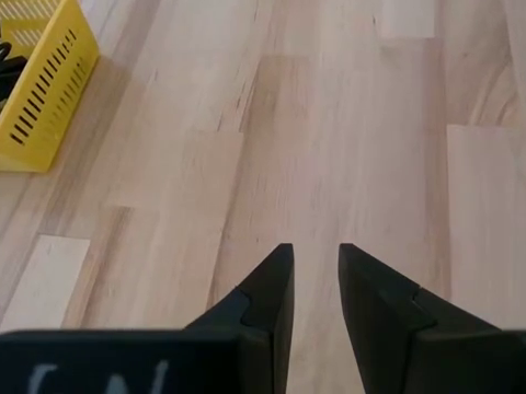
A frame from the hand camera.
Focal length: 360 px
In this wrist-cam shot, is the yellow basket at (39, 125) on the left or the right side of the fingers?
It's left for the yellow basket.
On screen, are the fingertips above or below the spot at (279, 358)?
The fingertips appear above the spot at (279, 358) in the image.
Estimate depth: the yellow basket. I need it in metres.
Its depth is about 0.254m.
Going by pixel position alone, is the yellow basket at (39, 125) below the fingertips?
No.
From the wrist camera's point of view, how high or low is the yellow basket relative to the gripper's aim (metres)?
0.020m up in the wrist view.
